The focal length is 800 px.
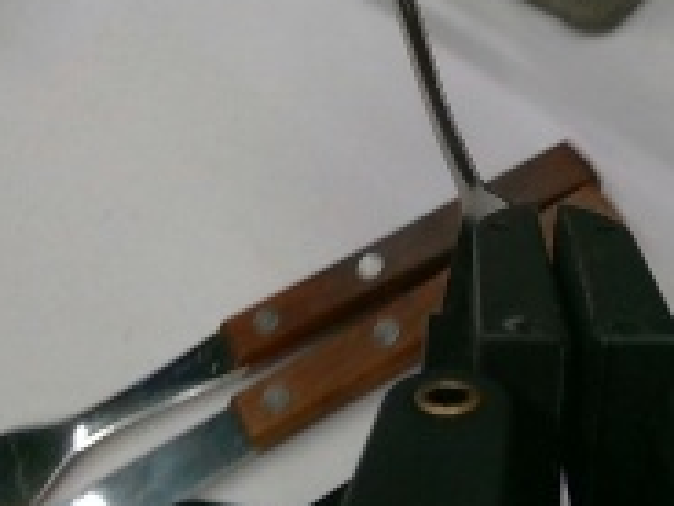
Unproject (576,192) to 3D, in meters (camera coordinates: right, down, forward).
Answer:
(0.058, -0.015, 0.186)

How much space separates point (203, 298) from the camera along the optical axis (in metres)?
0.20

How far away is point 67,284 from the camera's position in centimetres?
21.6

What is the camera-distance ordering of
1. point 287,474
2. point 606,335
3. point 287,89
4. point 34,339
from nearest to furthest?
point 606,335
point 287,474
point 34,339
point 287,89

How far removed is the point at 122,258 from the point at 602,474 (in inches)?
6.48

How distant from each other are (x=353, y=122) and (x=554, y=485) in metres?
0.16

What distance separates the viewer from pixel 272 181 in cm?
22.0

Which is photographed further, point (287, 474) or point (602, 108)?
point (602, 108)

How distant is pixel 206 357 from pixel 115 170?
2.87 inches

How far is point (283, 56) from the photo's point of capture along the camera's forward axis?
24.6 cm

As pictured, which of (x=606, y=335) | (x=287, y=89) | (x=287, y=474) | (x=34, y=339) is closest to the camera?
(x=606, y=335)

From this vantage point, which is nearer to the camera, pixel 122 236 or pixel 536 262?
pixel 536 262

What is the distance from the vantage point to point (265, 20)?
0.842 feet

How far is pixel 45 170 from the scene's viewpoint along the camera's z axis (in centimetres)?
24.0

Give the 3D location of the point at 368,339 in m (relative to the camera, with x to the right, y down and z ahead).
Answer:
(0.008, 0.019, 0.177)

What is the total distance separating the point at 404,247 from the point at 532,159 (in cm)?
3.9

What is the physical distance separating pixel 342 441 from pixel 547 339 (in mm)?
112

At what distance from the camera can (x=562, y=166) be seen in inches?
7.51

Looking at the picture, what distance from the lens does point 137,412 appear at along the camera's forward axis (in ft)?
0.62

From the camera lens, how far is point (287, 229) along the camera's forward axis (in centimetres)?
21.1

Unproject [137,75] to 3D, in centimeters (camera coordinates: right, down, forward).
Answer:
(-6.0, -5.5, 25.5)

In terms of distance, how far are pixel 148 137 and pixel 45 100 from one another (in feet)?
0.13

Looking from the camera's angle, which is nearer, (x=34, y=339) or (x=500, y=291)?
(x=500, y=291)
